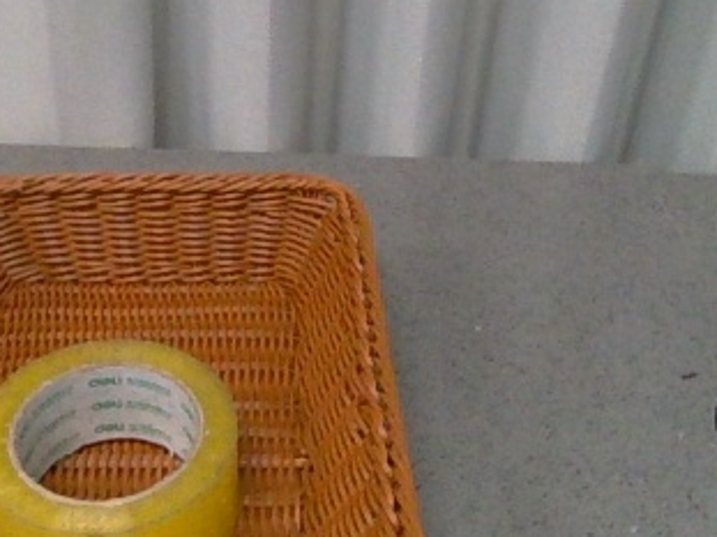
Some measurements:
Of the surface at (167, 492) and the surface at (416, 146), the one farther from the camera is the surface at (416, 146).
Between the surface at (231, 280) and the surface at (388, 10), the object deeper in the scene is the surface at (388, 10).
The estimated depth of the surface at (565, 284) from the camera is 60.3 centimetres.
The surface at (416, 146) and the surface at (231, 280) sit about 23.6 centimetres from each other.
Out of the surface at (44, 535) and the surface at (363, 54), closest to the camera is the surface at (44, 535).
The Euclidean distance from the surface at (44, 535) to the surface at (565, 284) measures 37.1 centimetres.
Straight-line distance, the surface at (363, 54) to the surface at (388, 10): 4.2 centimetres.
